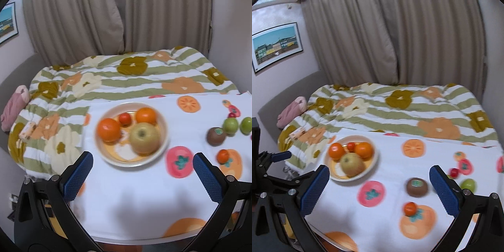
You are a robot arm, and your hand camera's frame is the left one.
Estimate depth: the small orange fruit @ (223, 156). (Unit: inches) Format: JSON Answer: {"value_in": 9.3}
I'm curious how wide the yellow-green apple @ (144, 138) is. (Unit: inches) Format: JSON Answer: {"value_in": 2.8}
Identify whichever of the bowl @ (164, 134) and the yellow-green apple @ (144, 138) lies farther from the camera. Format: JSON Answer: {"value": "bowl"}
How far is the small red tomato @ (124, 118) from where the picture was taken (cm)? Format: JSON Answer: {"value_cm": 31.7}
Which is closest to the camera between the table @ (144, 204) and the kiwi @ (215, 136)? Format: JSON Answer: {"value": "table"}
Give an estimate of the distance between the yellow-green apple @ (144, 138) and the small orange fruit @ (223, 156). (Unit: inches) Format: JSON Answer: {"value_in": 7.9}
